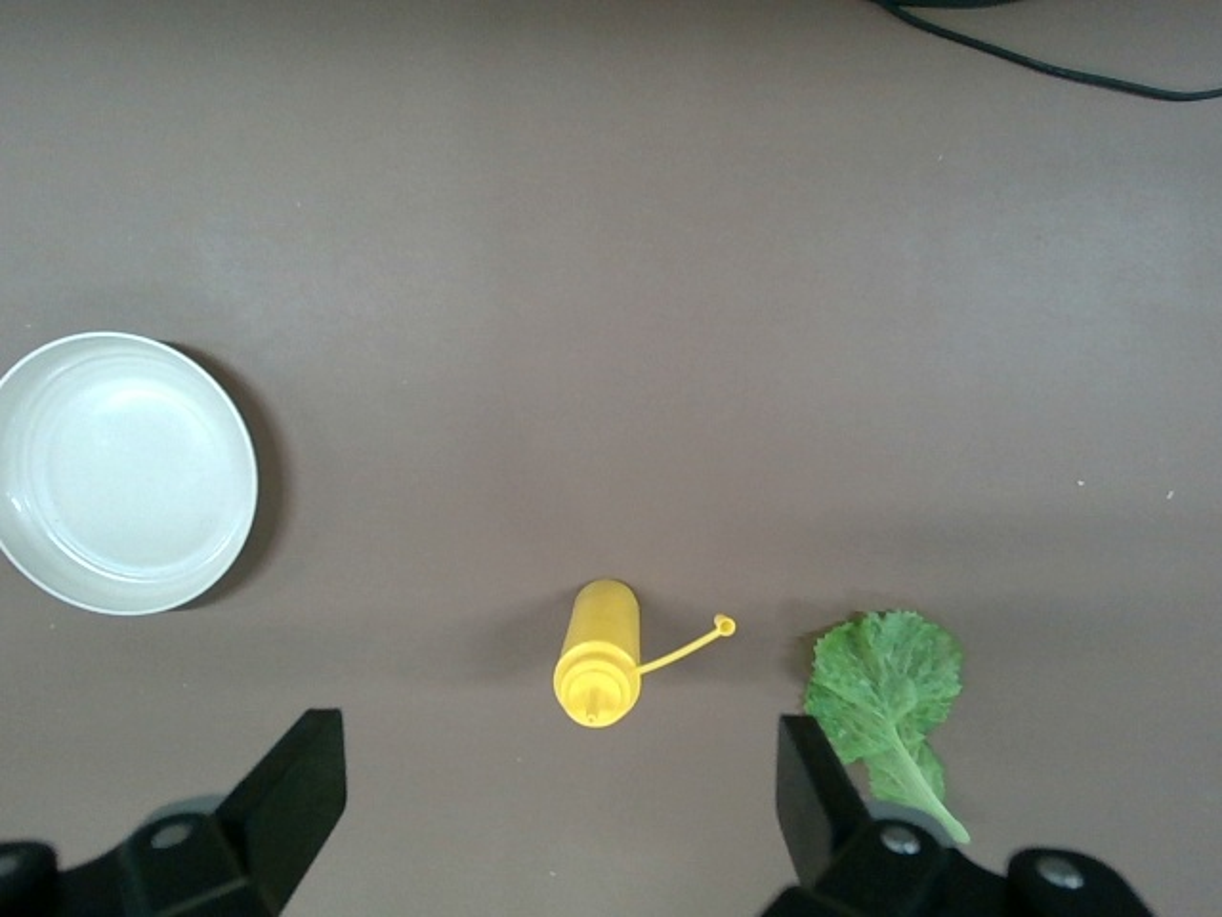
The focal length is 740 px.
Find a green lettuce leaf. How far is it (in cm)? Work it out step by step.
Position in the image: (884, 686)
Opposite edges: (881, 612), (886, 799)
Size in pixels = √((886 − 881)² + (799 − 612)²) = 187 px
Actual size ≈ 13.6 cm
Depth = focal length × actual size / size in pixels = 740 × 13.6 / 187 = 53.8 cm
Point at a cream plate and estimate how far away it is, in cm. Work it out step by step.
Position in the image: (128, 482)
Opposite edges: (128, 335), (128, 614)
Size in pixels = 614 − 335 = 279 px
Actual size ≈ 19.8 cm
Depth = focal length × actual size / size in pixels = 740 × 19.8 / 279 = 52.5 cm
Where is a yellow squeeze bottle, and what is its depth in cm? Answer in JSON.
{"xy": [600, 669], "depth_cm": 39.1}
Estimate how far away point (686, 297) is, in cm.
51.3
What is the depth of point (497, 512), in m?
0.53
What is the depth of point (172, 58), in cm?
50.1
